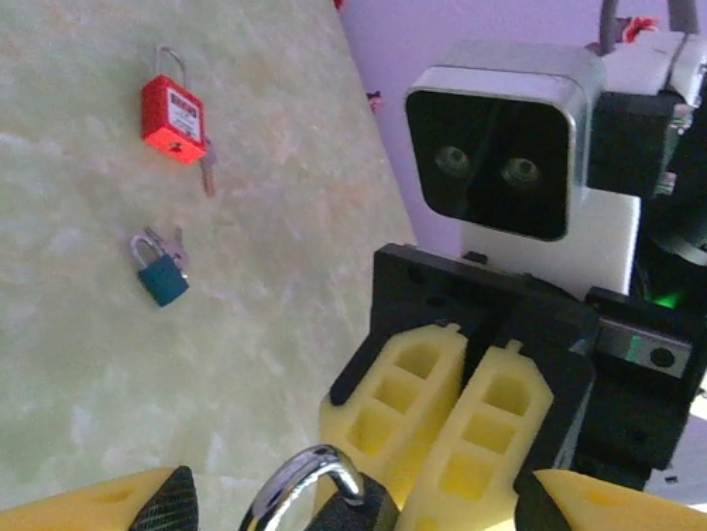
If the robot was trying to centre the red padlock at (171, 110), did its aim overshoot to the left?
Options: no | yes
no

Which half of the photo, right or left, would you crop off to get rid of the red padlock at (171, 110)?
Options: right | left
left

